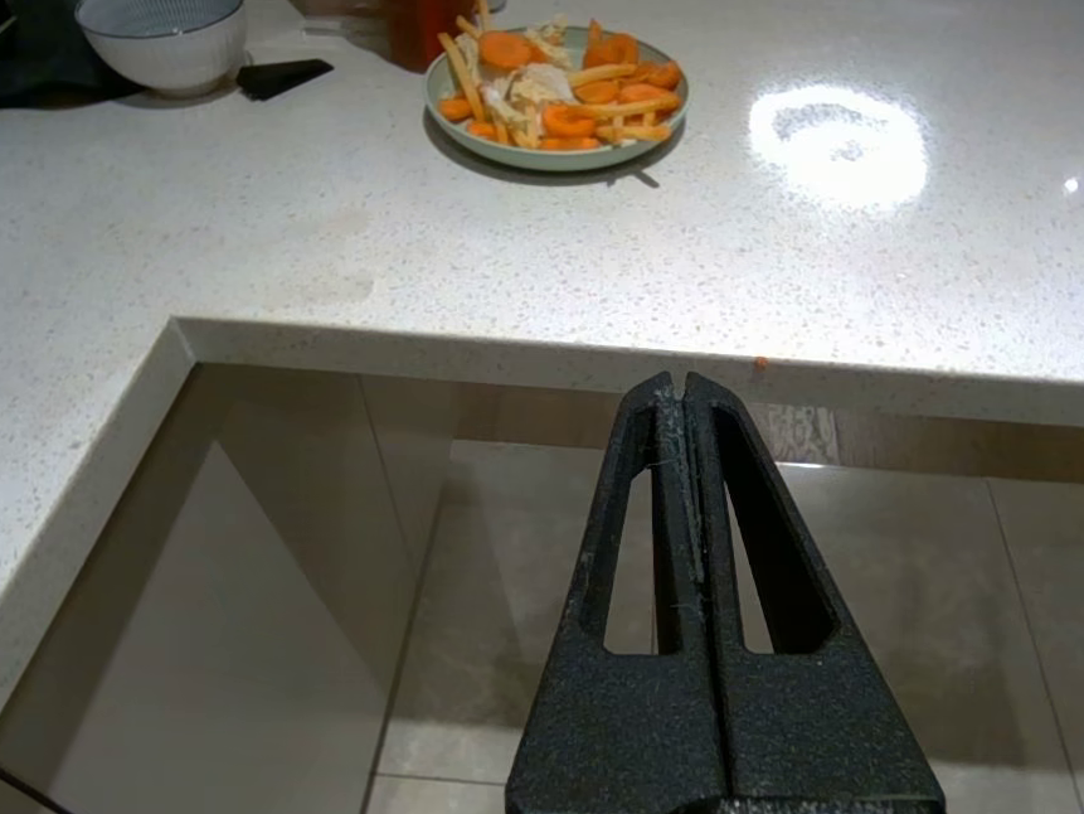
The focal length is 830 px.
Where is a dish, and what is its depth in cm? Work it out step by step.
Location: (565, 38)
Endpoints: (426, 95), (688, 95)
Apparent span = 688 - 426 = 262 px
True span ≈ 19.6 cm
Distance = focal length * true span / apparent span = 830 * 19.6 / 262 = 62.1 cm
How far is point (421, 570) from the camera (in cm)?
125.2
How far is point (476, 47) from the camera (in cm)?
62.1
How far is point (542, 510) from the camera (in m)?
1.44
